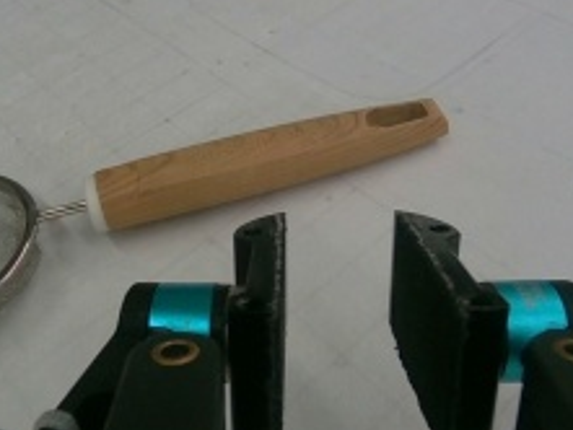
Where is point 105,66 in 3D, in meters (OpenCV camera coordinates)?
(-0.079, -0.065, 0.248)

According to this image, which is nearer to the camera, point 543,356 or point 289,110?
point 543,356

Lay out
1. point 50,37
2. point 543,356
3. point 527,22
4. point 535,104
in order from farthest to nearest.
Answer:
point 50,37 > point 527,22 > point 535,104 > point 543,356

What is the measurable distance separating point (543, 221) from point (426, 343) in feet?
0.365

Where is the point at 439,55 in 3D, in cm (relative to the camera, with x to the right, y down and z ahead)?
(6.3, -6.5, 23.4)

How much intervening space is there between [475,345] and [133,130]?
17.6 centimetres

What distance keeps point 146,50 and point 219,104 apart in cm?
5.5

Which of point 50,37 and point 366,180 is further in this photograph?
point 50,37

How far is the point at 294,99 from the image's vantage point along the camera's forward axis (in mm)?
223

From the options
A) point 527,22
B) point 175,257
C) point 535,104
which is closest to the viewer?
point 175,257

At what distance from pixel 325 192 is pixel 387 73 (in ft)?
0.225

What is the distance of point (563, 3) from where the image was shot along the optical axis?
0.251 metres

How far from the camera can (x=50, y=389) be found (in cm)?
15.1

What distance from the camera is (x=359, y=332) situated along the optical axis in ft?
0.510

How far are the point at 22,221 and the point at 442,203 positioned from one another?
13.3 cm

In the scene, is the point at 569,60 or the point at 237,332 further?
the point at 569,60

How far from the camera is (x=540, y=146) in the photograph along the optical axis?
0.196m

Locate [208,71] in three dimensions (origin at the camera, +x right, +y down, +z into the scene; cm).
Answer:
(-3.3, -6.0, 24.0)

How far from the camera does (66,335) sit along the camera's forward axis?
162 mm

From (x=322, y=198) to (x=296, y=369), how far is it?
0.062 meters

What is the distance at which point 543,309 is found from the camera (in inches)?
2.97

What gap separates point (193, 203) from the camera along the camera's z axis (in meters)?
0.178

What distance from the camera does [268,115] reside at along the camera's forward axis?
0.219 meters
